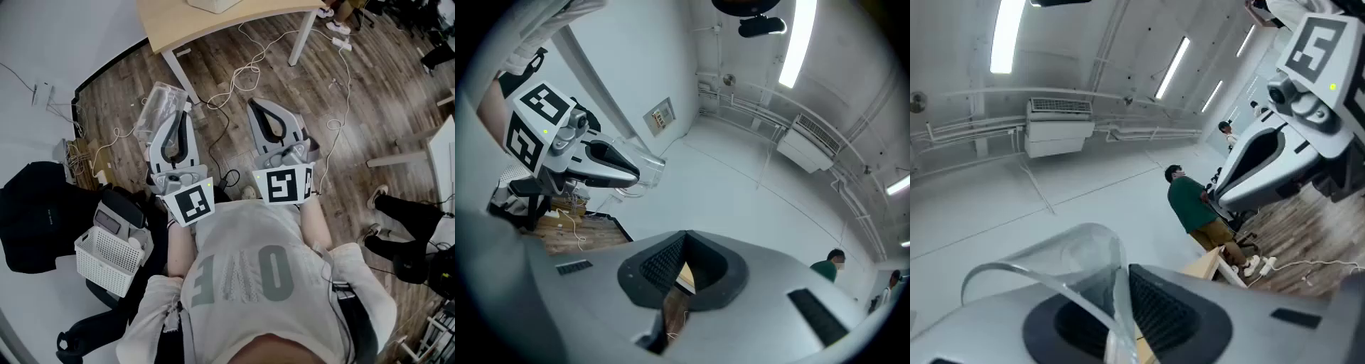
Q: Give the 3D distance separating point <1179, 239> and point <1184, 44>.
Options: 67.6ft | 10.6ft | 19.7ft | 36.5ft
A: 10.6ft
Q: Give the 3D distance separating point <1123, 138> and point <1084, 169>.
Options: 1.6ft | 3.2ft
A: 3.2ft
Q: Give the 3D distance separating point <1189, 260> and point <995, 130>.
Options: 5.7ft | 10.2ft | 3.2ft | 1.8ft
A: 10.2ft
